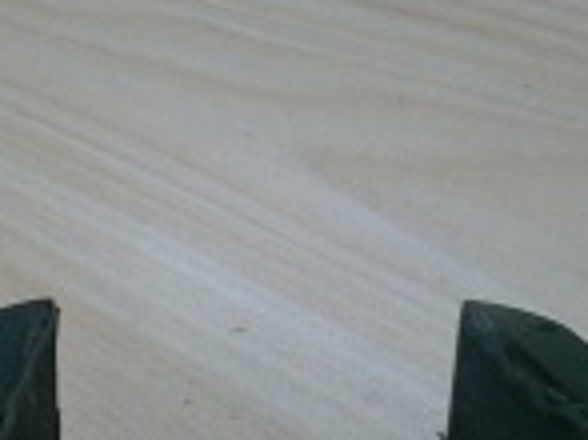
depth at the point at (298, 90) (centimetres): 20.0
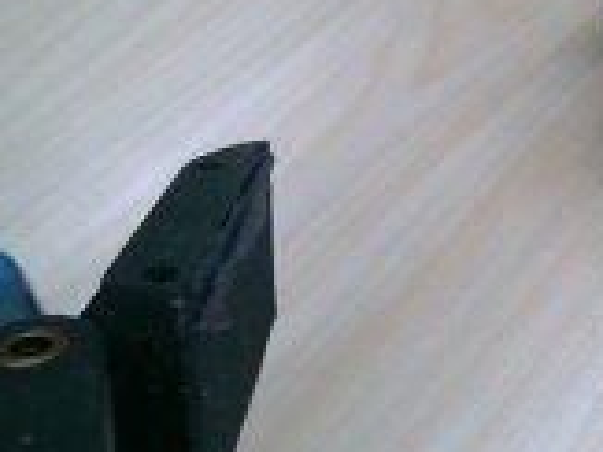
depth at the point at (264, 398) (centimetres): 27.7
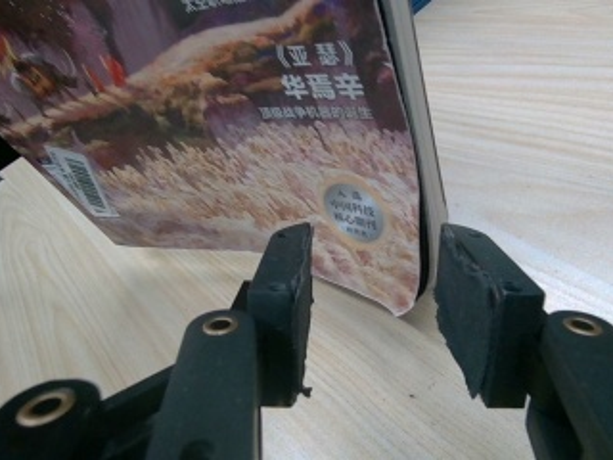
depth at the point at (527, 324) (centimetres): 6.6
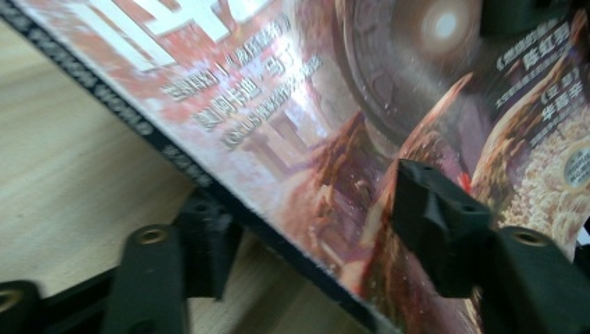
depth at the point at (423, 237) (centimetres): 7.6
